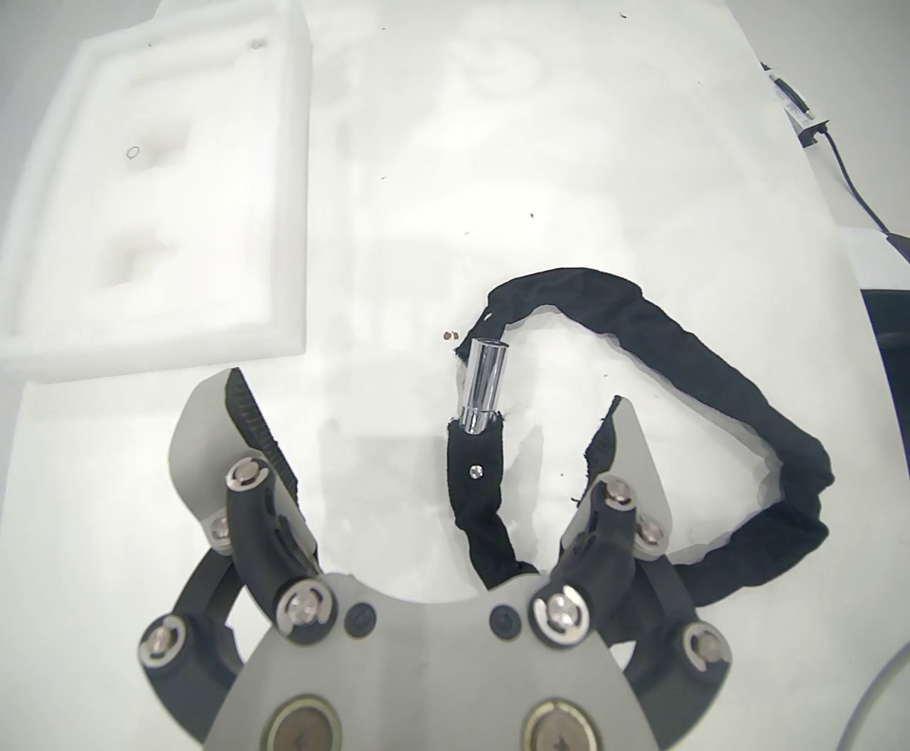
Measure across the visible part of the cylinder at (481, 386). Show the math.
Physical span ≈ 4.9 cm
Opposite edges: (473, 434), (490, 339)
Span in the image = √((490 − 473)² + (434 − 339)²) = 97 px
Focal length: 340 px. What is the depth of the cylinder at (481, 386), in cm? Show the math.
Distance from the camera = focal length × physical span / span in the image = 340 × 4.9 / 97 = 17.2 cm
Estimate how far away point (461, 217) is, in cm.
23.7
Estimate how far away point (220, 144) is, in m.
0.219
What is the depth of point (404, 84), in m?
0.271
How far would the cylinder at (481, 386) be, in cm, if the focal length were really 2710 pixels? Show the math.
Distance from the camera = focal length × physical span / span in the image = 2710 × 4.9 / 97 = 136.9 cm
